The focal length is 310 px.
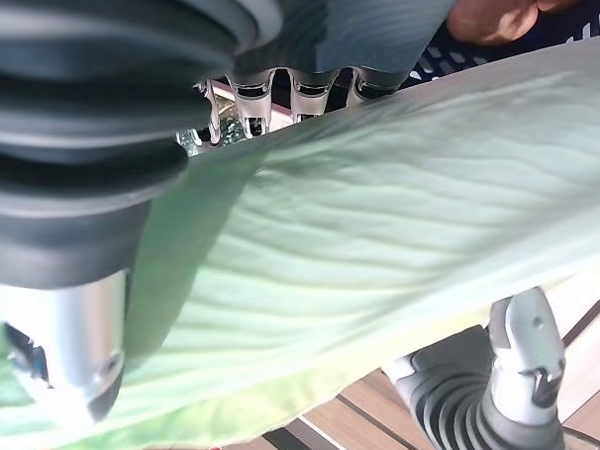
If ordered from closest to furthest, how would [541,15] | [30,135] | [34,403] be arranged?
[30,135], [34,403], [541,15]

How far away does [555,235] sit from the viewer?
10.4 cm

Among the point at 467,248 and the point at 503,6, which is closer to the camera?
the point at 467,248

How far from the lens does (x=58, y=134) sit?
46 millimetres

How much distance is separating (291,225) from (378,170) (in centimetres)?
3.3

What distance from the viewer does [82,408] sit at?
3.05 inches

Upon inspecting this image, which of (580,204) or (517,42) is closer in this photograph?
(580,204)

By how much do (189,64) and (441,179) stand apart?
0.079 m

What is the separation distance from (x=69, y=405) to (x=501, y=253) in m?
0.130

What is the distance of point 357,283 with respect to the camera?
0.094 meters

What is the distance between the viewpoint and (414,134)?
10.6cm

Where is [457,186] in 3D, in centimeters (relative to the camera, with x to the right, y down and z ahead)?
(4.9, -1.2, 10.2)

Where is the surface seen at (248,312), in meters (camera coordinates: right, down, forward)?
(-0.016, 0.027, 0.096)

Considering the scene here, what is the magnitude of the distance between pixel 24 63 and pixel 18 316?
0.052 metres

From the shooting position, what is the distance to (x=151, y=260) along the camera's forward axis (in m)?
0.092

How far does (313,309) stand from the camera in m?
0.097

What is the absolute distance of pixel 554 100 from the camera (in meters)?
0.117

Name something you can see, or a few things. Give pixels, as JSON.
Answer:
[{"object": "ribbed green leaf", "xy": [395, 216]}]
